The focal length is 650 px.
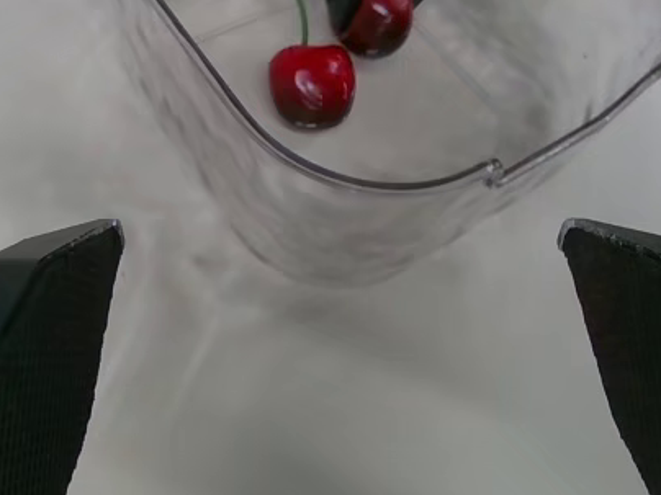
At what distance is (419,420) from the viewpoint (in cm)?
19.1

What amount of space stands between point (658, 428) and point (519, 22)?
0.231 m

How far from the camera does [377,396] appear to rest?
0.192 m

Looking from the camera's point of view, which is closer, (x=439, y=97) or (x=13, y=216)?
(x=13, y=216)

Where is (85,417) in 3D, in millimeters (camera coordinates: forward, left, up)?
(84, 32, -22)

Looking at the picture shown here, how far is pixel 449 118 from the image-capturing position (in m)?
0.244

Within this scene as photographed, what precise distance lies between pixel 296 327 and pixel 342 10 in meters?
0.114

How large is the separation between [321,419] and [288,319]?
0.100ft

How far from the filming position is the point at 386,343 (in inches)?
7.87

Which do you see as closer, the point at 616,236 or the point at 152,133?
the point at 616,236

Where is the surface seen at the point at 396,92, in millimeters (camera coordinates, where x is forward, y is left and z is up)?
(244, -25, 59)

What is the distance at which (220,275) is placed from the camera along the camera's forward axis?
200 millimetres

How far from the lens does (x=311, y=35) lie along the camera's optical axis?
25.0 cm

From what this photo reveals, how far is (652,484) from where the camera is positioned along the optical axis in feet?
0.275

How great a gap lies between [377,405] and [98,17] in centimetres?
17.1

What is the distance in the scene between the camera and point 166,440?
0.175 m

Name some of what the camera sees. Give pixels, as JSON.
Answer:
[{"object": "bowl", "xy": [300, 169]}]

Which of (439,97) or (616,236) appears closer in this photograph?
(616,236)
